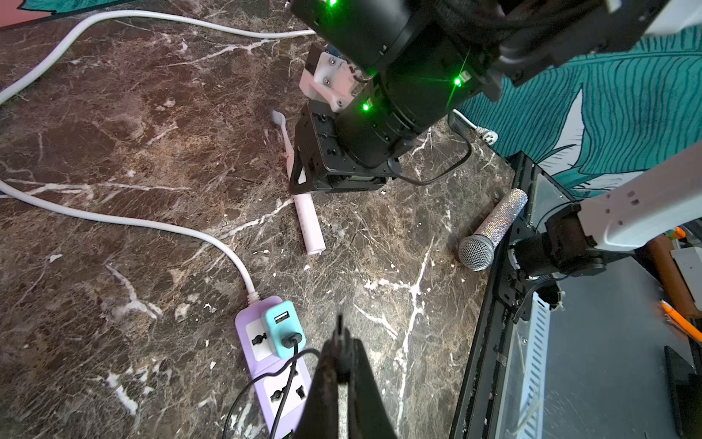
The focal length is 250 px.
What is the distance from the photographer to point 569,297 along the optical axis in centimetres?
48.0

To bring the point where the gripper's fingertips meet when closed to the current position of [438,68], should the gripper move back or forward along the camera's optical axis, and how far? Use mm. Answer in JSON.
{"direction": "forward", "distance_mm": 44}

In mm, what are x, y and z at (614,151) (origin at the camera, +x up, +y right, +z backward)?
(126, 594, -541)

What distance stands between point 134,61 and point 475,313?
60.6 cm

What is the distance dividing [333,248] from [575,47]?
28.5 cm

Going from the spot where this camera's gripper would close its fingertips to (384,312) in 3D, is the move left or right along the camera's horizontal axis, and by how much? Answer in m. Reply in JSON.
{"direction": "right", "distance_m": 0.053}

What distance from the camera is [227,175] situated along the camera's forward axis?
32.7cm

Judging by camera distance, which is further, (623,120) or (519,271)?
(623,120)

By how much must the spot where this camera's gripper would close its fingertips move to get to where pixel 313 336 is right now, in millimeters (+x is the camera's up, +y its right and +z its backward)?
(-85, -37, -193)

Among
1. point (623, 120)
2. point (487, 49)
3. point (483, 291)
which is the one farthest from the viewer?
point (623, 120)

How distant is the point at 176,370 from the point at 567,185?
86.0cm

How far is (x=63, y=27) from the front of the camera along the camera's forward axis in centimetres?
32.3

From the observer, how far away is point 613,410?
407 millimetres

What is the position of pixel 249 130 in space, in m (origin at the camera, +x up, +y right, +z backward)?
(0.114, -0.142, -0.366)

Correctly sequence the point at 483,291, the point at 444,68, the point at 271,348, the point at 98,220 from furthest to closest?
the point at 483,291 > the point at 98,220 > the point at 271,348 > the point at 444,68

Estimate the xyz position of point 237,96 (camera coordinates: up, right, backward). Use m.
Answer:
(0.169, -0.166, -0.382)

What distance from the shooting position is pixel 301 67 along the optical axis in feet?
1.508

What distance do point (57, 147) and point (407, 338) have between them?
0.461 metres

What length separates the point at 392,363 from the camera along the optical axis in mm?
309

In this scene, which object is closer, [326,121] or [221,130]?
[326,121]

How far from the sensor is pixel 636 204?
0.264 meters

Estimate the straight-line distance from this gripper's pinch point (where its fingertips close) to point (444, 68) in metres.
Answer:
0.144

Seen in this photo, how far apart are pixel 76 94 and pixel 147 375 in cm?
31.8

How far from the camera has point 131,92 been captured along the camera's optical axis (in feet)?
1.058

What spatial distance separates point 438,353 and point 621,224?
25.6 centimetres

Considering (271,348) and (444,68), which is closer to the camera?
(444,68)

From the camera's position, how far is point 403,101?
0.163m
